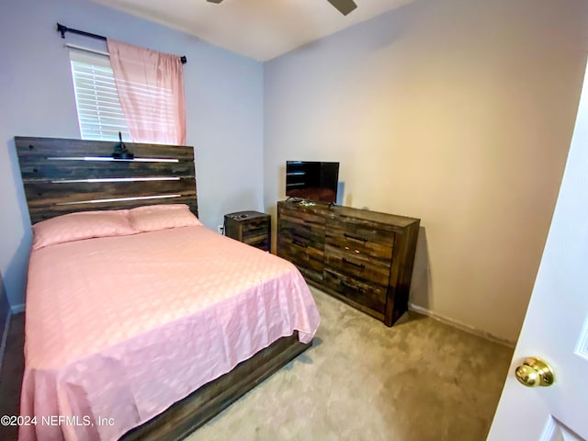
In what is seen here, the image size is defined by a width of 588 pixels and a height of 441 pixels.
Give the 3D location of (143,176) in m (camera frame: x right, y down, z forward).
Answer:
(-1.63, -0.47, 2.76)

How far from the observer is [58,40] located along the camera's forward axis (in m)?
2.18

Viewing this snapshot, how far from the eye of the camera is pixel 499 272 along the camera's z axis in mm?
2033

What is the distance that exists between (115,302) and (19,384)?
1081 mm

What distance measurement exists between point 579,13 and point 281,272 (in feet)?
8.05

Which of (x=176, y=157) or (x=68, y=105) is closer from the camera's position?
(x=68, y=105)

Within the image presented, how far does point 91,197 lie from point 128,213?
35 centimetres

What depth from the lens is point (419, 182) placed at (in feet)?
7.68

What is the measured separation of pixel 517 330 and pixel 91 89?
4.24m

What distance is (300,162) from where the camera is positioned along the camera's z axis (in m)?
2.85

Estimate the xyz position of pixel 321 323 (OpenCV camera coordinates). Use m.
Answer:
(0.24, 0.92, 2.25)

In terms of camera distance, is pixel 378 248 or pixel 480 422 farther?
pixel 378 248

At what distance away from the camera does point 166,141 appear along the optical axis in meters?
2.90

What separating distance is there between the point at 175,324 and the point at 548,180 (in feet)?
8.26

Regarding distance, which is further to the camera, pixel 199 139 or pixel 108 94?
pixel 199 139

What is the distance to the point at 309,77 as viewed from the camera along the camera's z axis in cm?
307

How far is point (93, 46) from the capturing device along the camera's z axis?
2338 mm

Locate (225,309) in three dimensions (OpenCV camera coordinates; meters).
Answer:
(-0.37, 0.48, 1.37)

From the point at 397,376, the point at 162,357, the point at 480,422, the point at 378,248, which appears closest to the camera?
the point at 162,357

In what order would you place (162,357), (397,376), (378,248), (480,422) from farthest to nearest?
(378,248)
(397,376)
(480,422)
(162,357)

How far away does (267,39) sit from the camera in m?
2.89

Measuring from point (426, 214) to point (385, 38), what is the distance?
1684mm

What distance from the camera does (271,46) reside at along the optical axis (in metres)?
3.08
